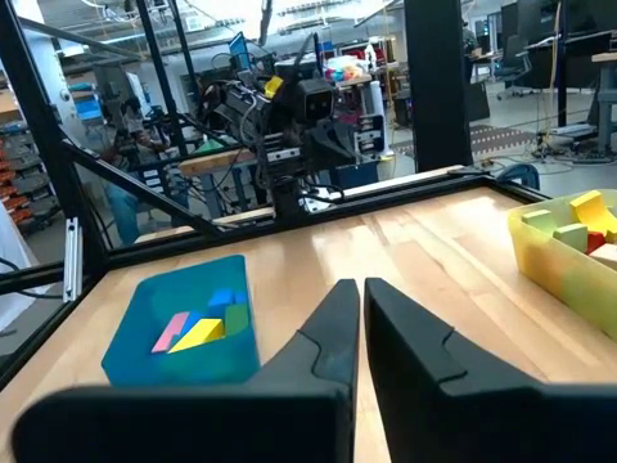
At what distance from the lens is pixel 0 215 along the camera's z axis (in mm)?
2570

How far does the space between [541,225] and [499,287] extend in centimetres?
8.5

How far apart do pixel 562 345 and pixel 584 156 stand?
4.205 meters

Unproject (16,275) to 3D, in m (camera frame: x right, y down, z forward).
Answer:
(-0.543, 0.082, 0.775)

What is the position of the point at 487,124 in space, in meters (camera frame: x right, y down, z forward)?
(1.962, -1.174, 4.476)

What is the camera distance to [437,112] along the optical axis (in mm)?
3082

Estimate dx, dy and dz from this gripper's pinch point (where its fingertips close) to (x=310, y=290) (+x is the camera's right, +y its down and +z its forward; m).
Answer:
(-0.010, 0.055, 0.413)

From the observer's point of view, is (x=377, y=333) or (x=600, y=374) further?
(x=600, y=374)

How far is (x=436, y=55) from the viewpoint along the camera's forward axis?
9.748 ft

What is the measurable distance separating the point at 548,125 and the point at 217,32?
342.1cm

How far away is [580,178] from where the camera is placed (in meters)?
3.275

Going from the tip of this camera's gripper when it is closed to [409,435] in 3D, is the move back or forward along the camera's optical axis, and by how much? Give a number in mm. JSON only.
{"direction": "back", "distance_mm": 41}

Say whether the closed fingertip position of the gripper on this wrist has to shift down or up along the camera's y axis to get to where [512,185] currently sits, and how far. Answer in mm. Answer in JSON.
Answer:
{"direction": "up", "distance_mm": 97}

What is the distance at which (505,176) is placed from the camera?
72.0cm

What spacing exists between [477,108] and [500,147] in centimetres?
61.7

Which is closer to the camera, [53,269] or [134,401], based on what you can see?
[134,401]

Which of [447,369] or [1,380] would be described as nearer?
[447,369]

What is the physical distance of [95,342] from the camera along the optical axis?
0.503 metres

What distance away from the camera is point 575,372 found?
12.26 inches

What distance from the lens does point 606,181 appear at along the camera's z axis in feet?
10.209

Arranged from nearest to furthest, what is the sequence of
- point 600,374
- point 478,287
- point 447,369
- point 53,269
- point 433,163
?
point 447,369 → point 600,374 → point 478,287 → point 53,269 → point 433,163

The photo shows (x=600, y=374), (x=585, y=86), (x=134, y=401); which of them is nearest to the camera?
(x=134, y=401)

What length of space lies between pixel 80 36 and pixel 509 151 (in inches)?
163.72

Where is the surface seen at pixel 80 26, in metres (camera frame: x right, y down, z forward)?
(-2.033, -1.831, 3.708)

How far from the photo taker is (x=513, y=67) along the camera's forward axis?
4.325 meters

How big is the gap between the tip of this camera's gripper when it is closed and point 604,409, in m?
0.077

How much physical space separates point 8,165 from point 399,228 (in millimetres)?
4212
